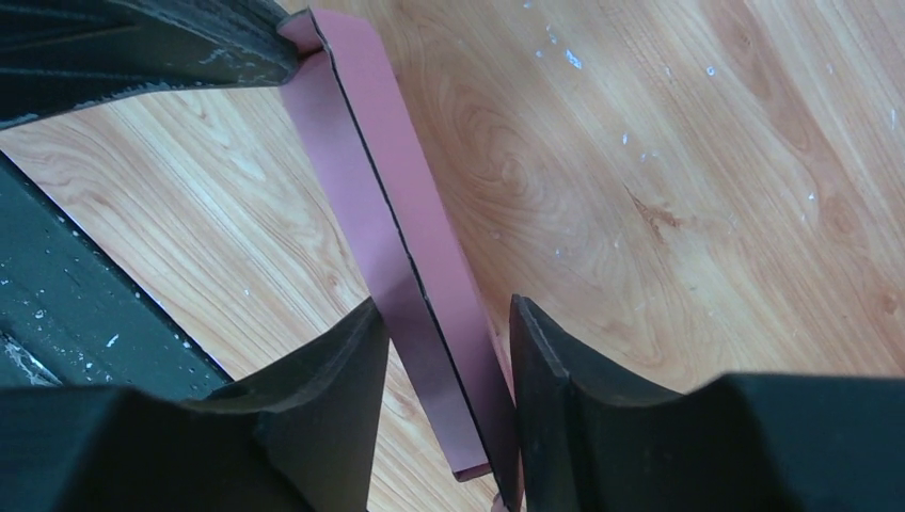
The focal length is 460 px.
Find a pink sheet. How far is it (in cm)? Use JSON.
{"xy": [344, 101], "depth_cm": 10.6}
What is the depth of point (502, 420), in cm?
13.0
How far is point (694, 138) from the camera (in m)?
0.18
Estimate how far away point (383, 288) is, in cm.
12.3
